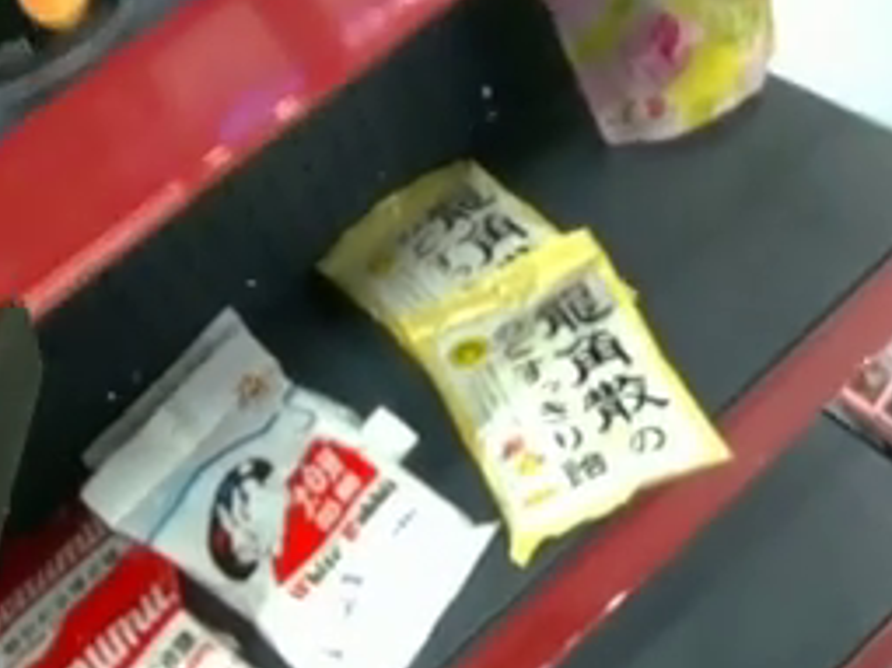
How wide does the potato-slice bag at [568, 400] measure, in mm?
125
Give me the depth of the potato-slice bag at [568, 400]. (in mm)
678
